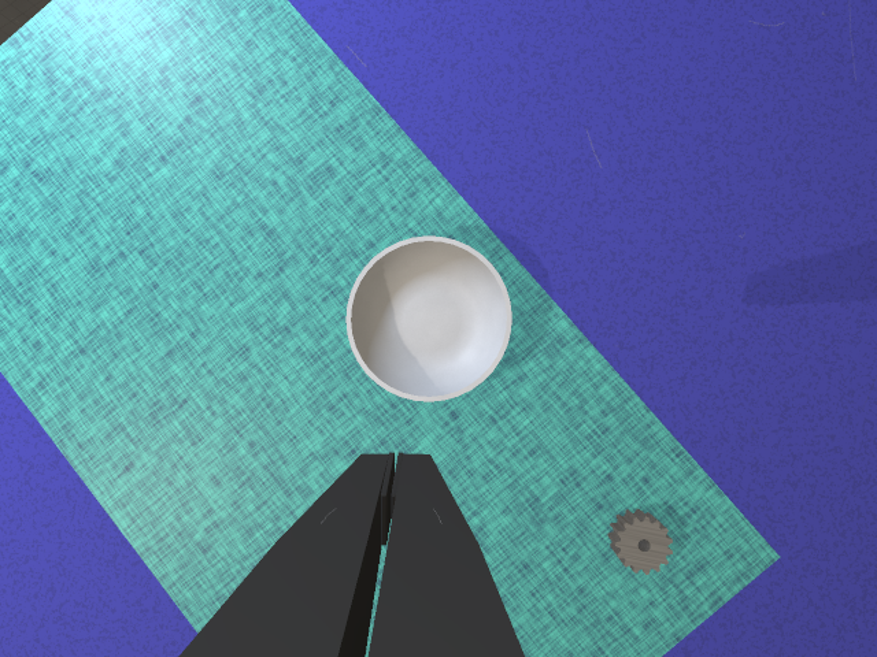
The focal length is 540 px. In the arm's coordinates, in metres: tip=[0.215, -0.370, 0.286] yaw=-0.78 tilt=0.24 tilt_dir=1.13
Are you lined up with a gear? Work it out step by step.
Gear: at (640, 541)
Where the gripper would land: (439, 410)
Error right in the picture ≈ 0.125 m
Error up in the picture ≈ -0.078 m
Picture right, in the arm's axes = (cos(yaw), sin(yaw)) = (cos(-0.78), sin(-0.78)) = (0.711, -0.703)
Picture up, in the arm's axes = (-sin(yaw), cos(yaw)) = (0.703, 0.711)
Move = error right × picture right + error up × picture up = 0.125 × (0.711, -0.703) + (-0.078) × (0.703, 0.711) = (0.034, -0.143) m
Target = tip + move = (0.215, -0.370) + (0.034, -0.143) = (0.249, -0.513) m
Distance to move = √(0.034² + (-0.143)²) = 0.147 m
Lined up (within 0.02 m)? 0.147 ≥ 0.02, so no
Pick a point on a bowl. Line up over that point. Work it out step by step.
Bowl: at (429, 318)
Where the gripper would land: (439, 410)
Error right in the picture ≈ -0.007 m
Error up in the picture ≈ 0.060 m
Picture right, in the arm's axes = (cos(yaw), sin(yaw)) = (cos(-0.78), sin(-0.78)) = (0.711, -0.703)
Picture up, in the arm's axes = (-sin(yaw), cos(yaw)) = (0.703, 0.711)
Move = error right × picture right + error up × picture up = -0.007 × (0.711, -0.703) + 0.060 × (0.703, 0.711) = (0.037, 0.048) m
Target = tip + move = (0.215, -0.370) + (0.037, 0.048) = (0.252, -0.322) m
Distance to move = √(0.037² + 0.048²) = 0.061 m
Lined up before the move (within 0.02 m)? 0.061 ≥ 0.02, so no
